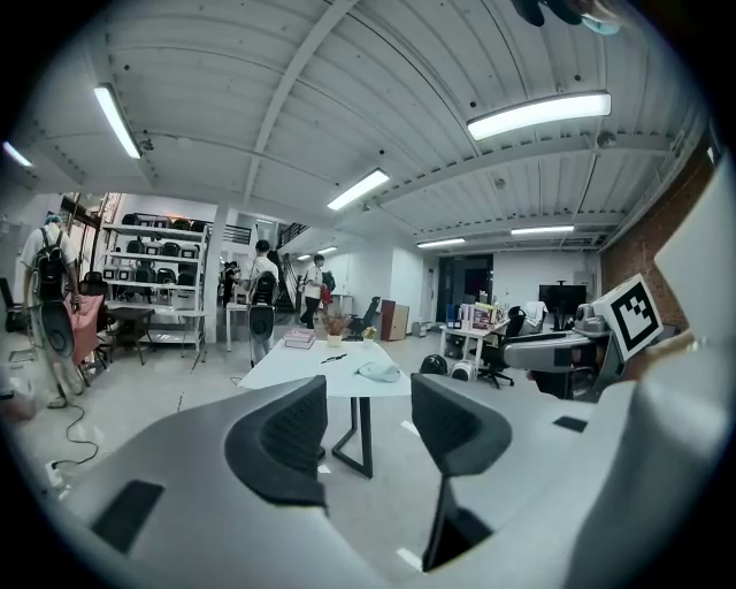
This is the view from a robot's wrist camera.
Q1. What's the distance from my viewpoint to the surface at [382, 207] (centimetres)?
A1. I'd say 290.7 centimetres.

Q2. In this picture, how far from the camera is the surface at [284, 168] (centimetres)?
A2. 207.7 centimetres.

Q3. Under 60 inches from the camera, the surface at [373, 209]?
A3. no

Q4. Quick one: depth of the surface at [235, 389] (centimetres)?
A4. 141.5 centimetres or so.

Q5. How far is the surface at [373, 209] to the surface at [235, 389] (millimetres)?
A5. Approximately 3368 millimetres.

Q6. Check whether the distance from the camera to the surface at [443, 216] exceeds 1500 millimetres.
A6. yes

